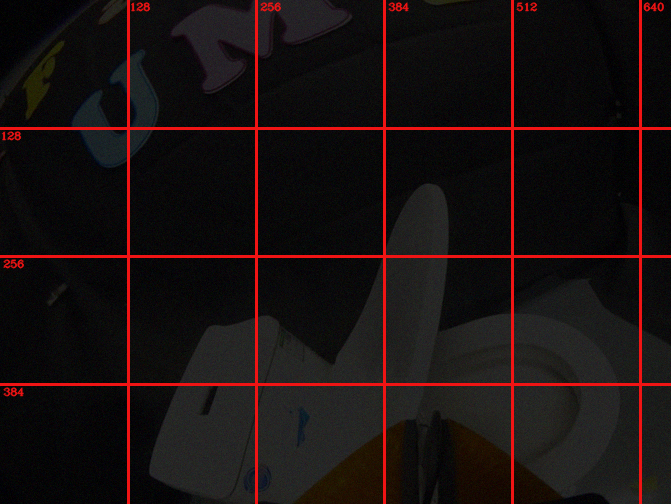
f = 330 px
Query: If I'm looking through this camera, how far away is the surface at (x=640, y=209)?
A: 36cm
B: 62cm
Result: B
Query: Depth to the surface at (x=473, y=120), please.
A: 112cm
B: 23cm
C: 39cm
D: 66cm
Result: D
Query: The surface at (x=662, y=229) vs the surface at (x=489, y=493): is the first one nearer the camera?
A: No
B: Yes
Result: A
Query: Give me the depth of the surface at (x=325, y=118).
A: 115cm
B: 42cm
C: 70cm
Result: C
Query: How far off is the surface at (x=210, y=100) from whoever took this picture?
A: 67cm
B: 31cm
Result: A
